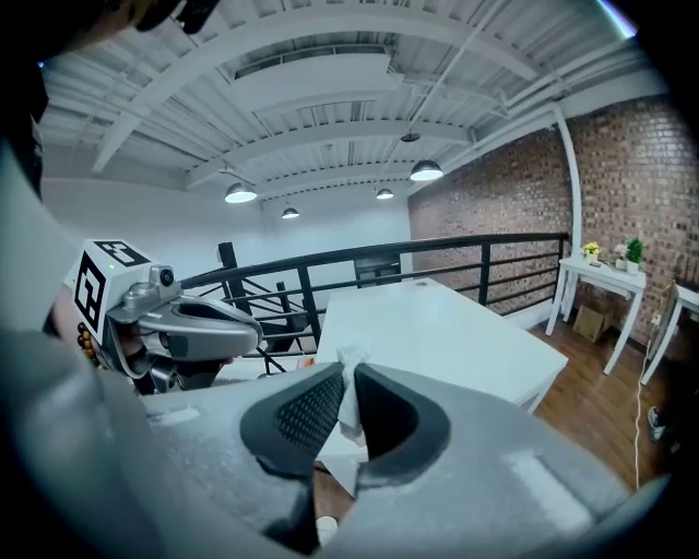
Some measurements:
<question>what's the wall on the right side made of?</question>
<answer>brick</answer>
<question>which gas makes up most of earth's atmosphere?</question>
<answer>nitrogen</answer>
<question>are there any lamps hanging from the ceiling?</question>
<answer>yes, there are</answer>
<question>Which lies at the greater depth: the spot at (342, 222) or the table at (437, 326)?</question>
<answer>the spot at (342, 222)</answer>
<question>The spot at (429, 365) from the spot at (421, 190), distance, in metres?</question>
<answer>5.7 m</answer>
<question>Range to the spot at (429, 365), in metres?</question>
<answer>0.3 m</answer>
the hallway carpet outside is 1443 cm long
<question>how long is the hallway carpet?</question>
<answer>1443 cm</answer>
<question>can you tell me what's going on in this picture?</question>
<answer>a gripper is pinching a crumpled white piece of tissue or cloth in front of a white table, with a second gripper off to the left and a black railing behind.</answer>
